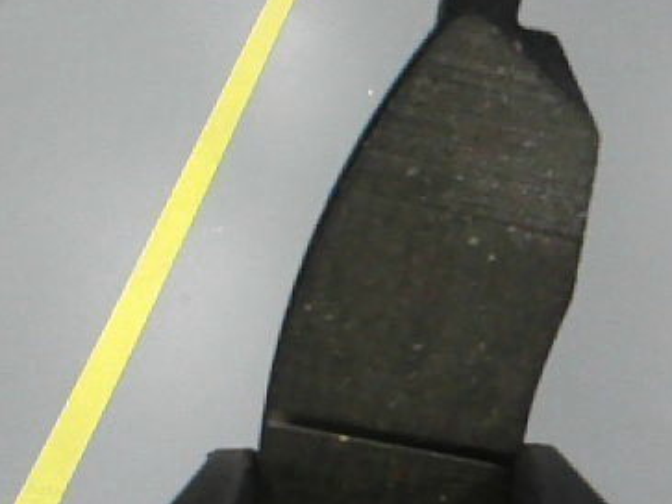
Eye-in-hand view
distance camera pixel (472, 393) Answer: 0.123 m.
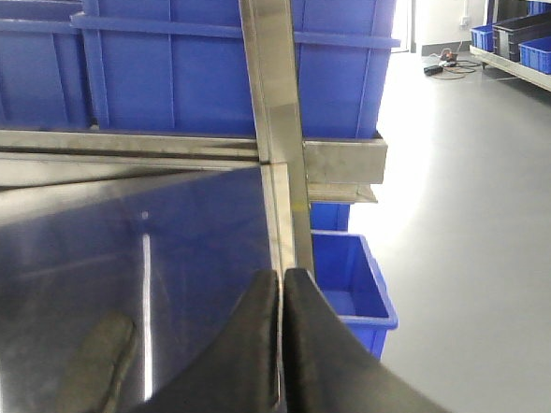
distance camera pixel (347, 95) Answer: 0.713 m.
